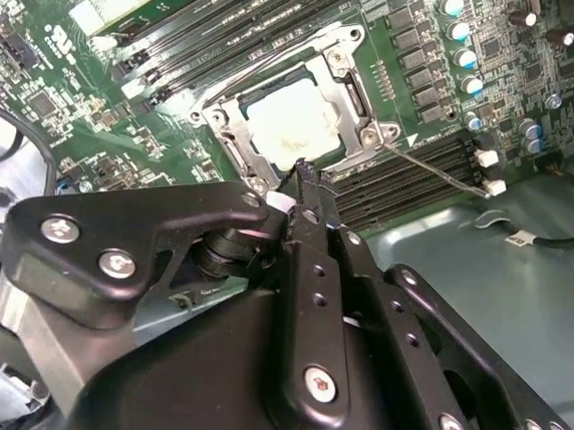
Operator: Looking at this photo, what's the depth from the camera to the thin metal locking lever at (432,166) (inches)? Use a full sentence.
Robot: The thin metal locking lever at (432,166) sits 9.1 inches from the camera.
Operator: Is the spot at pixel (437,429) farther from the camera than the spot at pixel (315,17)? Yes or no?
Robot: no
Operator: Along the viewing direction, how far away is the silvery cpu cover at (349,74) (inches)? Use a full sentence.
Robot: Measured from the camera, the silvery cpu cover at (349,74) is 8.0 inches away.
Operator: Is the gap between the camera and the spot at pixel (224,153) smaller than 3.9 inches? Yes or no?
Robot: no
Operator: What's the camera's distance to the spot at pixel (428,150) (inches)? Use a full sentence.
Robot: Judging by eye, the spot at pixel (428,150) is 8.8 inches from the camera.
